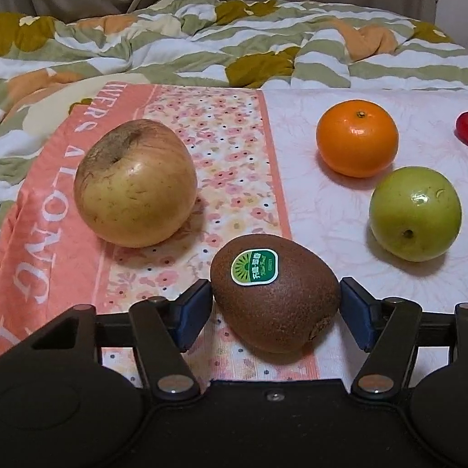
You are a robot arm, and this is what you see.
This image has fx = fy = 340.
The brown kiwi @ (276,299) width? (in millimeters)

I'd say 57 millimeters.

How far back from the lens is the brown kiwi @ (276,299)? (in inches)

Close to 5.2 inches.

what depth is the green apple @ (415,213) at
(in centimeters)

The green apple @ (415,213) sits about 16.5 centimeters away.

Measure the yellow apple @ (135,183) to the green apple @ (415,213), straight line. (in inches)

5.6 inches or so.

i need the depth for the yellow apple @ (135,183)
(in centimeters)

Looks like 15.7 centimeters.

